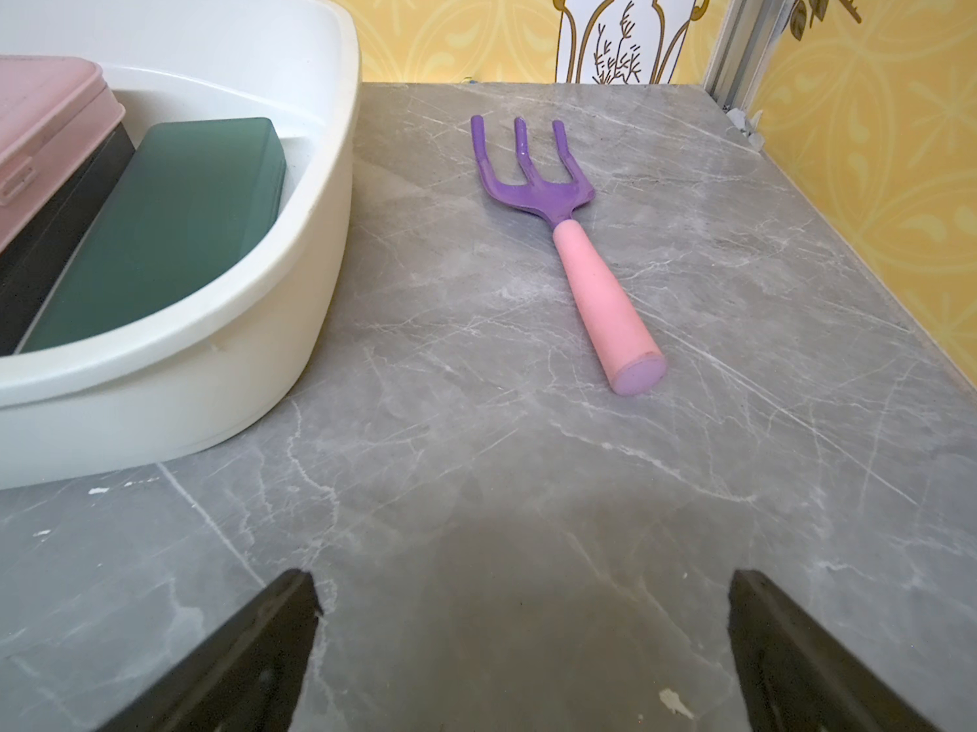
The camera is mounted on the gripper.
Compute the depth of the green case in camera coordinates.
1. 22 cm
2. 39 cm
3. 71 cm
1
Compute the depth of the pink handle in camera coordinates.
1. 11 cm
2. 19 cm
2
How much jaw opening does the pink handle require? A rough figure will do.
2 cm
